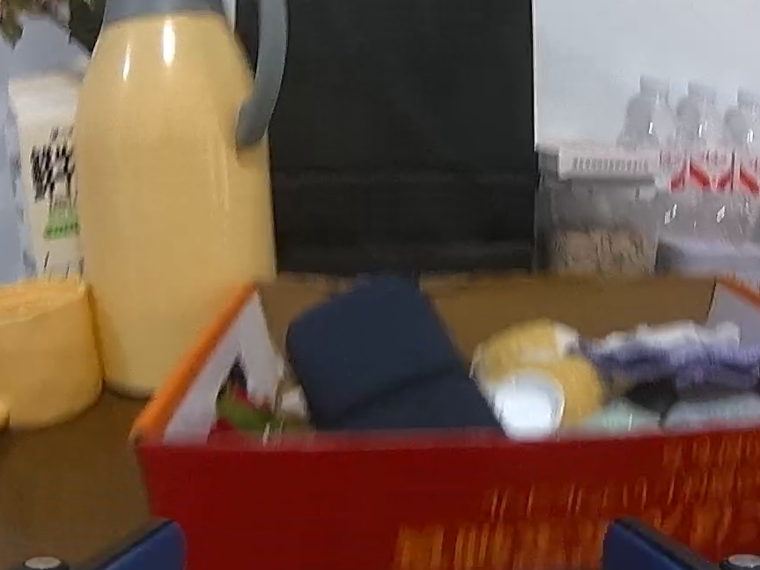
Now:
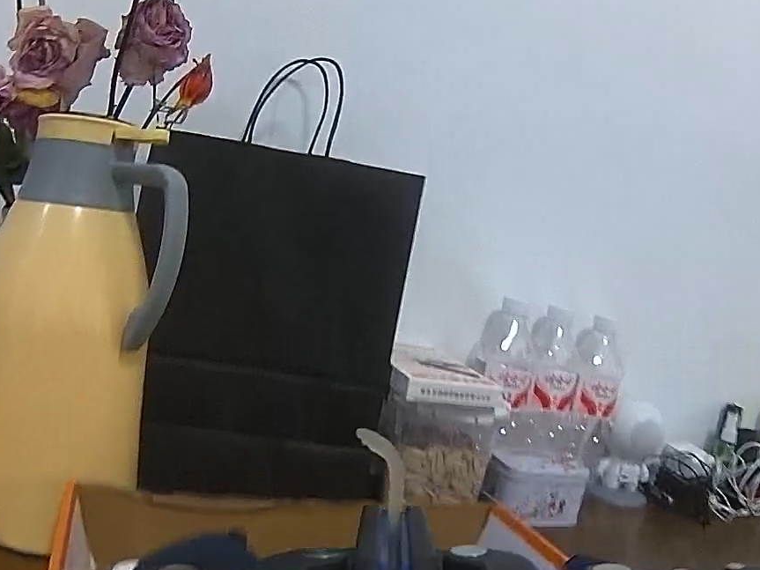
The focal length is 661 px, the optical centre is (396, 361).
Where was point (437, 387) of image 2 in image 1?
[590, 157]
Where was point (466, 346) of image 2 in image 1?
[611, 135]
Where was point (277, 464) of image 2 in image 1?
[432, 273]
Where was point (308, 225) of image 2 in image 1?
[419, 16]
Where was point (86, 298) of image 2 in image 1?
[190, 102]
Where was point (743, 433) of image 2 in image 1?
out of view
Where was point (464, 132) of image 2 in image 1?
out of view
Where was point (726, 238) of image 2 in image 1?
out of view
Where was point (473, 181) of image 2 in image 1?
out of view
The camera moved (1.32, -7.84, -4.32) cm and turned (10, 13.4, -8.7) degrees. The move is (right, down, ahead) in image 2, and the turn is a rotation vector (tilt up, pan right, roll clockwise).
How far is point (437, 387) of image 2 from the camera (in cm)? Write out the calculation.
In image 1: (590, 157)
Lens distortion: too large to triangulate
Depth by eye ≈ 59.0 cm
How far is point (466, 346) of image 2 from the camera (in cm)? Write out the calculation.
In image 1: (611, 135)
Lens distortion: too large to triangulate
Depth by eye ≈ 76.6 cm
